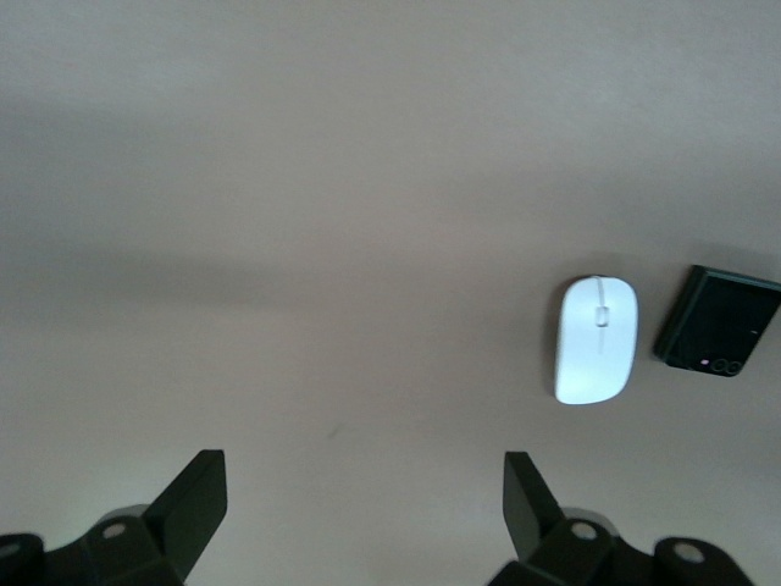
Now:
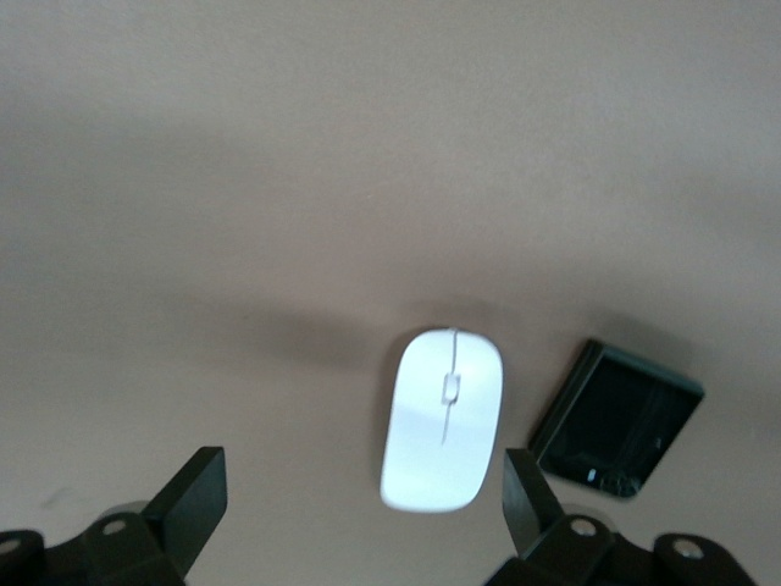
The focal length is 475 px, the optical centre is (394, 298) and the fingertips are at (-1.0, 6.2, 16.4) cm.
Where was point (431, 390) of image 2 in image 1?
[587, 319]
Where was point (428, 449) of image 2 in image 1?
[588, 360]
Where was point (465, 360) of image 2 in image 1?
[609, 296]
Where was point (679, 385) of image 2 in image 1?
[766, 287]
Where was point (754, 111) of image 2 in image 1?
out of view
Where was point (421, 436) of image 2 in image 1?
[582, 352]
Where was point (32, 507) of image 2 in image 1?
[323, 438]
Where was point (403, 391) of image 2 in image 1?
[567, 323]
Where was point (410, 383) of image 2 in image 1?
[572, 318]
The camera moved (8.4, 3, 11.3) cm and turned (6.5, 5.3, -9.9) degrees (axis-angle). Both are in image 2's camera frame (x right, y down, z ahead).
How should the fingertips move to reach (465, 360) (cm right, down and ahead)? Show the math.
In image 1: (609, 296)
Lens distortion: small
With the camera's turn undone = (609, 296) rotated by (-6.5, -5.3, 9.9) degrees = (553, 381)
Shift in x = 553 − 465 = 88 px
Pixels from centre = 553 − 394 = 159 px
Depth = (focal length × move right − pixels from centre × move ahead) ÷ shift = (475 × 8.4 − 159 × 11.3) ÷ 88 = (3990 − 1796.7) ÷ 88 = 2193.3 ÷ 88 = 24.9 cm
Right of the camera = (x − centre x) × depth ÷ focal length = (465 − 394) × 24.9 ÷ 475 = 3.7 cm
Down from the camera = (y − centre y) × depth ÷ focal length = (360 − 298) × 24.9 ÷ 475 = 3.3 cm
Offset = (right, down, depth) − fingertips = (3.7, 3.3, 24.9) − (-1.0, 6.2, 16.4) = (4.7, -2.9, 8.5) cm
Would the fingertips close on that exact spot? no
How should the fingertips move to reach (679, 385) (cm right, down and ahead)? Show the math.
In image 1: (766, 287)
Lens distortion: small, but there's too little parallax to triangulate reliably
Estimated depth ≈ 26.0 cm
Right of the camera ≈ 15.8 cm
Down from the camera ≈ 4.8 cm
Offset = (right, down, depth) − fingertips = (15.8, 4.8, 26.0) − (-1.0, 6.2, 16.4) = (16.8, -1.4, 9.6) cm
Would the fingertips close on that exact spot? no
